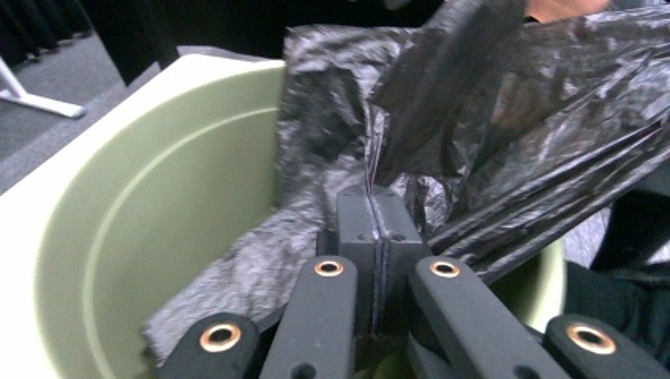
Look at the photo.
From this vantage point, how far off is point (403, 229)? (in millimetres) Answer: ~85 millimetres
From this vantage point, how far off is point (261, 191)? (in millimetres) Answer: ~258 millimetres
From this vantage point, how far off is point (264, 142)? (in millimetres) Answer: ~244 millimetres
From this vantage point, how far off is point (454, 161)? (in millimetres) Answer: ~147 millimetres
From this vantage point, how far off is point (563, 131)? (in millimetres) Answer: ~131 millimetres
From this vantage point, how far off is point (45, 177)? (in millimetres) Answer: ~429 millimetres
